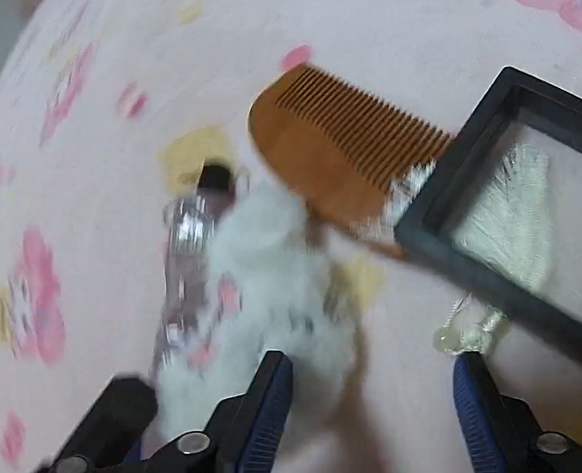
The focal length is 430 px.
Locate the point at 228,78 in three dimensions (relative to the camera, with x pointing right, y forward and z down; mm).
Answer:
(-34, 207, -80)

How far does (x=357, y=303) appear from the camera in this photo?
5.45 inches

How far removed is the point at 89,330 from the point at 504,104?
210 millimetres

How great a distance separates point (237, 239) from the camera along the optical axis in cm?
14.8

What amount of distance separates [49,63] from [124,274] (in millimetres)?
323

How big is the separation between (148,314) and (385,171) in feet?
0.392

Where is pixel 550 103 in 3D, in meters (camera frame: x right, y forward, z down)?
(0.078, 0.110, -0.042)

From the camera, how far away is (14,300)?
0.800ft

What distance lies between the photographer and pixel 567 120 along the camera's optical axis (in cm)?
10.9

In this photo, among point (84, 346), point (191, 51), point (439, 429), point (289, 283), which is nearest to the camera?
point (439, 429)

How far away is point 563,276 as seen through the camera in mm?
106

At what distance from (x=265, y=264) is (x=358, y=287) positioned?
3.1 cm

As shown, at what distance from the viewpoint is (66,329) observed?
0.209 meters

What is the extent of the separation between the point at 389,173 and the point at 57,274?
0.644 feet

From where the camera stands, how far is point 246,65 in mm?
204

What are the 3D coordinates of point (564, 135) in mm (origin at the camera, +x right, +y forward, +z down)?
(85, 113, -34)

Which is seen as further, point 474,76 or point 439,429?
point 474,76

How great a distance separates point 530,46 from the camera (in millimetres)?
136

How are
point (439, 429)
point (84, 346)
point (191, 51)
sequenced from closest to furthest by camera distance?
1. point (439, 429)
2. point (84, 346)
3. point (191, 51)

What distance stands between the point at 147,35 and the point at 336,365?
0.233m

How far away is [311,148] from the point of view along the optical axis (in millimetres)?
164

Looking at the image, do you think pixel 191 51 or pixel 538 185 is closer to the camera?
pixel 538 185

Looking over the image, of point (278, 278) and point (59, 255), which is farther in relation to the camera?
point (59, 255)
